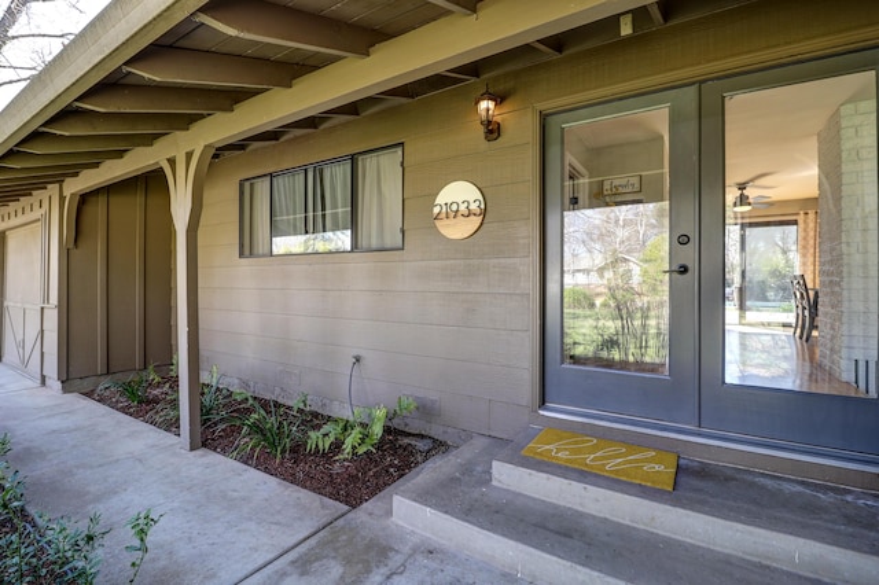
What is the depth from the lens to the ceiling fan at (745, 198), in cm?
270.3
